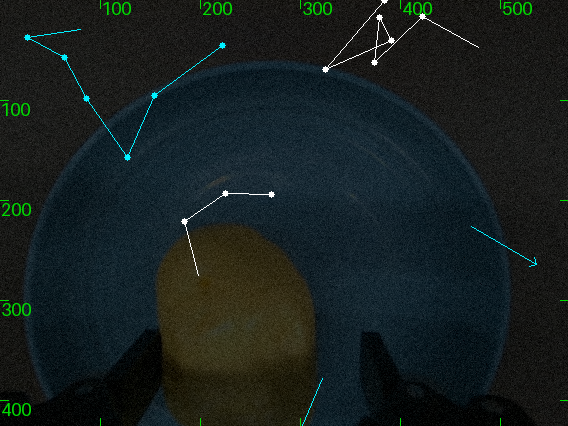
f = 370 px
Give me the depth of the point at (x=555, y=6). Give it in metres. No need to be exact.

0.17 metres

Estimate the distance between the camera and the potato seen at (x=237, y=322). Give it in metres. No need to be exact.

0.12 metres

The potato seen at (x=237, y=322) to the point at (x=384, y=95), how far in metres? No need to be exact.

0.10 metres

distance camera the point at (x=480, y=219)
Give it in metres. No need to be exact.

0.16 metres

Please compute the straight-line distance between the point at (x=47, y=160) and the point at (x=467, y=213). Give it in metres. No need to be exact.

0.19 metres

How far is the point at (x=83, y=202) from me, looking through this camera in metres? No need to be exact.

0.15 metres

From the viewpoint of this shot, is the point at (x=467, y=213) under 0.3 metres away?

yep

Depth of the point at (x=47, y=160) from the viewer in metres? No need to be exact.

0.17 metres

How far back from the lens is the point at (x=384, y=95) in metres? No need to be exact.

0.15 metres

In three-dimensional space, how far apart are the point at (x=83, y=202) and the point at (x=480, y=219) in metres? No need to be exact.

0.17 metres

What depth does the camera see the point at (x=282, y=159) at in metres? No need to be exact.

0.16 metres

